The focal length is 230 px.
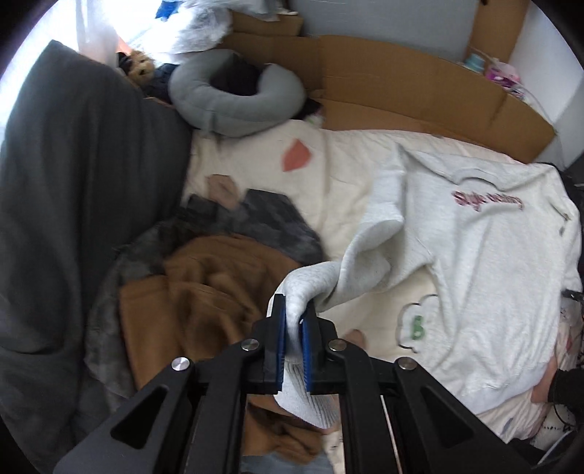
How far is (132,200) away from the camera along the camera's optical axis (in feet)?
1.039

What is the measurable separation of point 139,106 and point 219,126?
0.623 feet

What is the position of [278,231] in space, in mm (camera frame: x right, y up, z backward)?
(-23, 26, -388)

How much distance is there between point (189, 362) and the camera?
2.60 inches

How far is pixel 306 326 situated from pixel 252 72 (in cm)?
57.2

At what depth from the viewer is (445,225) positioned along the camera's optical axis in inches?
15.87

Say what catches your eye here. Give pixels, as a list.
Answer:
- dark grey duvet (73, 182)
- grey ring cushion (233, 98)
- brown garment (204, 291)

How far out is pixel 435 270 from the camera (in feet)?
1.260

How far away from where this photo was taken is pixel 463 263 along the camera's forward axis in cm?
37.6

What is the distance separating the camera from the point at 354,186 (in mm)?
446

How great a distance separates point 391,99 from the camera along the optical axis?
465 millimetres

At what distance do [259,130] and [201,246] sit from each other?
0.831 ft

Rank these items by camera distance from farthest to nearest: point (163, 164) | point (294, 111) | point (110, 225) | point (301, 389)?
1. point (294, 111)
2. point (163, 164)
3. point (110, 225)
4. point (301, 389)

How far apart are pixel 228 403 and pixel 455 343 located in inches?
18.55

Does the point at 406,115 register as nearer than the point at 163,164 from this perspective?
No

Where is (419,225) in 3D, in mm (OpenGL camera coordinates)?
(262, 43, -411)

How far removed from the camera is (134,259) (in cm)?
31.8

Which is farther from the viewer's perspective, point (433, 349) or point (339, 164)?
point (339, 164)
